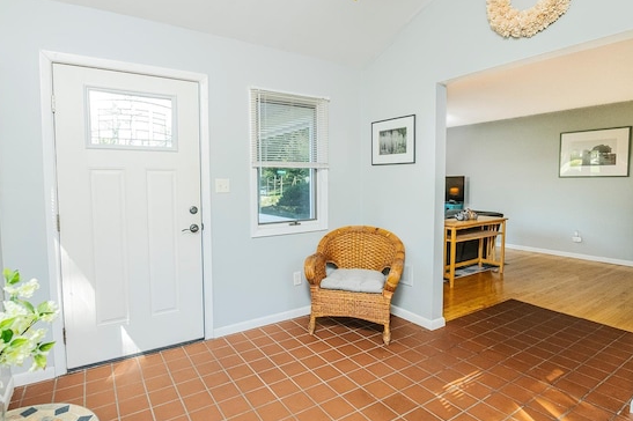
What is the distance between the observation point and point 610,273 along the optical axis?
17.4 feet

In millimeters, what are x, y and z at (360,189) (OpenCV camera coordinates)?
(434, -210, 3819)

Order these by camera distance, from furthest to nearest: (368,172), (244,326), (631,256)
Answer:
(631,256), (368,172), (244,326)

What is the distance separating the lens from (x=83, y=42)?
2.38 metres

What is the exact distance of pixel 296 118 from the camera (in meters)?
3.43

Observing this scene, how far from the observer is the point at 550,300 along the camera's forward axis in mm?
4090

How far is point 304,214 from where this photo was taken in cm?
358

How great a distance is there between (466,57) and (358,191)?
1.49 m

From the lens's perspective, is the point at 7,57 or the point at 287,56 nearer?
the point at 7,57

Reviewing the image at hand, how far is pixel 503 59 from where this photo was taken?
2670 mm

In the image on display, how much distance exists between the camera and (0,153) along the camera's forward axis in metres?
2.16

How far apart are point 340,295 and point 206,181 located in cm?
137

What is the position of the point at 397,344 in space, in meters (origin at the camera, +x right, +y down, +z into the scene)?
(0.62, 1.03, 2.91)

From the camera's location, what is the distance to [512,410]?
81.3 inches

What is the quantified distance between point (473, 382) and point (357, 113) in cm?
251

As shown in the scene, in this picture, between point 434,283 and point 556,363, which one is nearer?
point 556,363

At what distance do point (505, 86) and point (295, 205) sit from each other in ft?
10.0

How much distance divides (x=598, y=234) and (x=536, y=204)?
3.39ft

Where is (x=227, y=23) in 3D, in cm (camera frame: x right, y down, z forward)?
(-65, -136, 280)

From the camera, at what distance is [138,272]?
263 centimetres

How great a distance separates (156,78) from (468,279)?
4.25 metres

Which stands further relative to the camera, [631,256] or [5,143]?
[631,256]

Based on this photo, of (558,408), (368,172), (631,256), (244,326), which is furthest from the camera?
(631,256)
